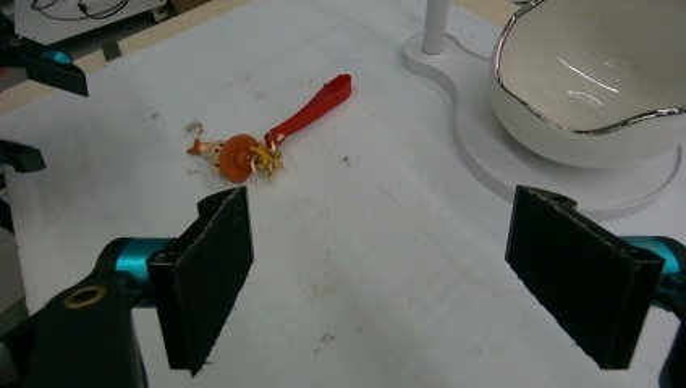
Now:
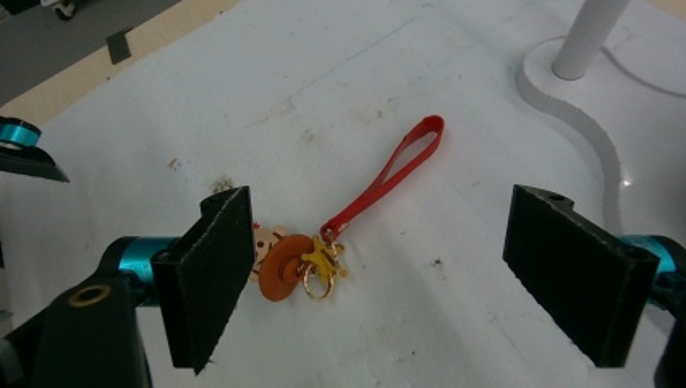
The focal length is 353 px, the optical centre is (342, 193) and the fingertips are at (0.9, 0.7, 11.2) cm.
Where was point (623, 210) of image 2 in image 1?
[461, 121]
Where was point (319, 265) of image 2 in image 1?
[262, 156]
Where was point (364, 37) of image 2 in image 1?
[303, 38]
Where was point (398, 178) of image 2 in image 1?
[320, 113]
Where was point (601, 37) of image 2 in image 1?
[442, 25]
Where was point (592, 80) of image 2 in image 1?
[446, 54]
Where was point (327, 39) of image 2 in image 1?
[276, 39]
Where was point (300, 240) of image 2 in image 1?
[247, 138]
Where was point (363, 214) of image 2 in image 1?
[295, 134]
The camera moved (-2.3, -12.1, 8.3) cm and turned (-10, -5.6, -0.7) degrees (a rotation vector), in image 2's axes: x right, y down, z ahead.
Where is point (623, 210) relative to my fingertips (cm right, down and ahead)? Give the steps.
Same point in image 1: (461, 121)
Lens distortion: small
Without the rotation = (461, 121) rotated by (10, 5.6, 0.7) degrees = (510, 51)
Shift in y = 51 − 210 = -159 px
Pixels from centre = 51 − 193 = -142 px
Depth = (focal length × move down − pixels from centre × move ahead) / shift = (353 × (-12.1) − (-142) × 8.3) / (-159) = (-4271.3 − (-1178.6)) / (-159) = -3092.7 / (-159) = 19.5 cm
Right of the camera ≈ 15.7 cm
Down from the camera ≈ 1.0 cm
From the fingertips = (right, down, depth) − fingertips = (15.7, 1.0, 19.5) − (0.9, 0.7, 11.2) = (14.8, 0.3, 8.3) cm
Between the fingers? no
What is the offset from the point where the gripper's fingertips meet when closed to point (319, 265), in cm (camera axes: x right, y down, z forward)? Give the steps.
Same point in image 1: (262, 156)
Lens distortion: small
Without the rotation = (262, 156) rotated by (10, 5.6, 0.7) degrees = (296, 92)
Shift in y = 92 − 265 = -173 px
Pixels from centre = 92 − 193 = -101 px
Depth = (focal length × move down − pixels from centre × move ahead) / shift = (353 × (-12.1) − (-101) × 8.3) / (-173) = (-4271.3 − (-838.3)) / (-173) = -3433 / (-173) = 19.8 cm
Right of the camera = (x − centre x) × depth / focal length = (319 − 342) × 19.8 / 353 = -1.3 cm
Down from the camera = (y − centre y) × depth / focal length = (265 − 193) × 19.8 / 353 = 4.0 cm
From the fingertips = (right, down, depth) − fingertips = (-1.3, 4.0, 19.8) − (0.9, 0.7, 11.2) = (-2.2, 3.3, 8.6) cm
Between the fingers? no
